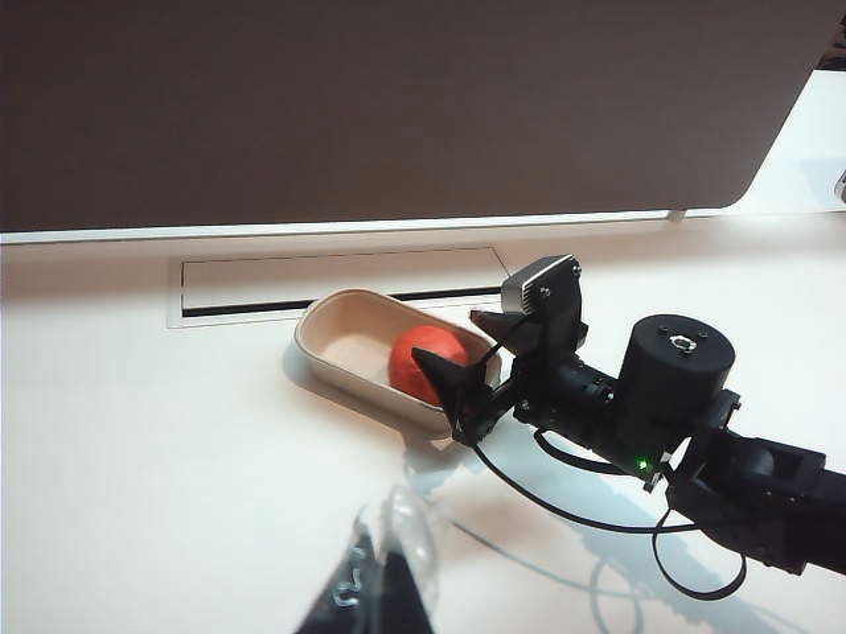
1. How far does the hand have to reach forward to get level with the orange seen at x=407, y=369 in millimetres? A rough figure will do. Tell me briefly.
Roughly 374 mm ahead of the tips.
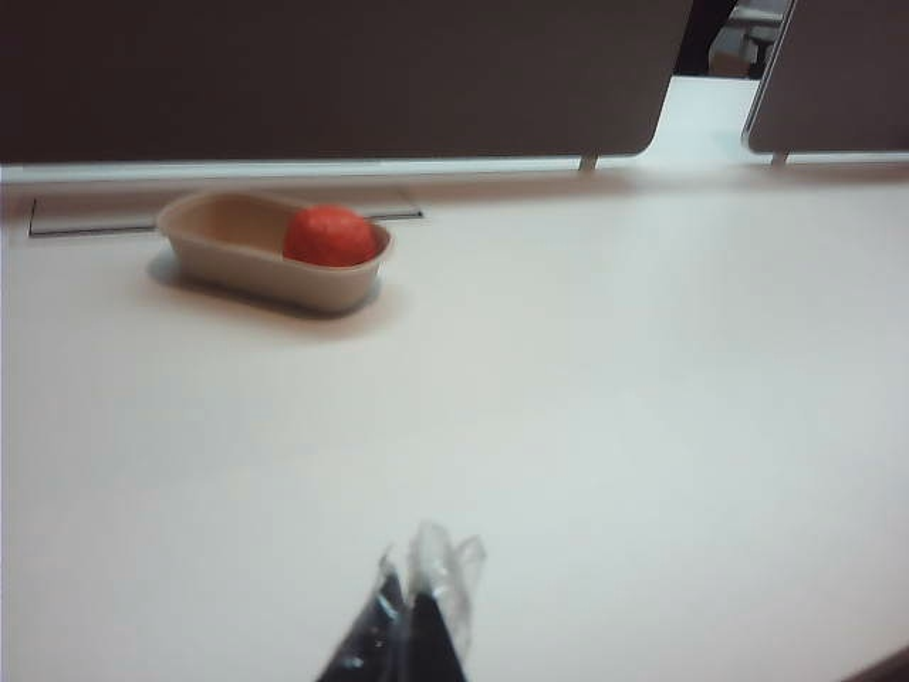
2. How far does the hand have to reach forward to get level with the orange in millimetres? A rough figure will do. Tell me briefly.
Roughly 408 mm ahead of the tips.
